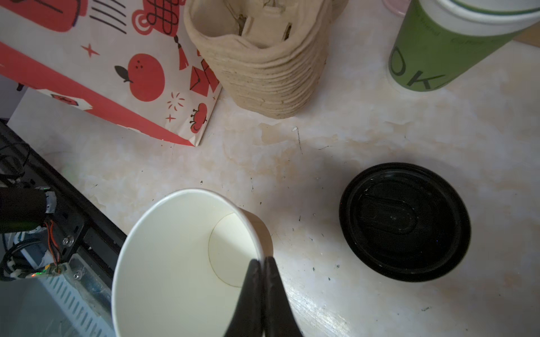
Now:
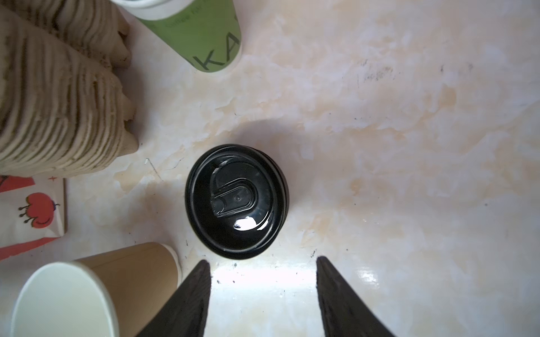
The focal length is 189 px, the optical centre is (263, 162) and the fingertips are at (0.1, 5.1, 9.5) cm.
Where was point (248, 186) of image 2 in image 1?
[412, 214]
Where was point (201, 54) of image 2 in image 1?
[428, 73]
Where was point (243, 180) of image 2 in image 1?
[407, 206]
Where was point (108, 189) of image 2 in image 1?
[249, 132]
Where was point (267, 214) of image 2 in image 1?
[415, 249]
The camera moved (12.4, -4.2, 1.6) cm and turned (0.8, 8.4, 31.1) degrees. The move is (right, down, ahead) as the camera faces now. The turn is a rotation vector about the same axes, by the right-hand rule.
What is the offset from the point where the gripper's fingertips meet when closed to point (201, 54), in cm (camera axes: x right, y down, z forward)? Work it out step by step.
Same point in image 1: (428, 73)
Lens distortion: small
Corrected for the turn = (428, 73) rotated by (-0.8, -8.4, -31.1) degrees = (325, 25)
Shift in x = 325 - 201 = 124 px
Pixels from centre = 325 - 263 = 62 px
Depth = (focal length * move right - pixels from centre * move ahead) / shift = (189 * 12.4 - 62 * 1.6) / 124 = (2343.6 - 99.2) / 124 = 2244.4 / 124 = 18.1 cm
Right of the camera ~ -5.9 cm
Down from the camera ~ -9.6 cm
From the fingertips = (right, down, depth) - fingertips = (-5.9, -9.6, 18.1) - (0.1, 5.1, 9.5) = (-6.0, -14.7, 8.6) cm
Between the fingers? no
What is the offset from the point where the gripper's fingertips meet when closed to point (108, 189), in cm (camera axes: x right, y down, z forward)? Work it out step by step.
Same point in image 1: (249, 132)
Lens distortion: small
Corrected for the turn = (249, 132) rotated by (-0.8, -8.4, -31.1) degrees = (209, 153)
Shift in x = 209 - 108 = 101 px
Pixels from centre = 209 - 263 = -54 px
Depth = (focal length * move right - pixels from centre * move ahead) / shift = (189 * 12.4 - (-54) * 1.6) / 101 = (2343.6 - (-86.4)) / 101 = 2430 / 101 = 24.1 cm
Right of the camera ~ -19.8 cm
Down from the camera ~ 3.2 cm
From the fingertips = (right, down, depth) - fingertips = (-19.8, 3.2, 24.1) - (0.1, 5.1, 9.5) = (-19.9, -1.9, 14.6) cm
Between the fingers? no
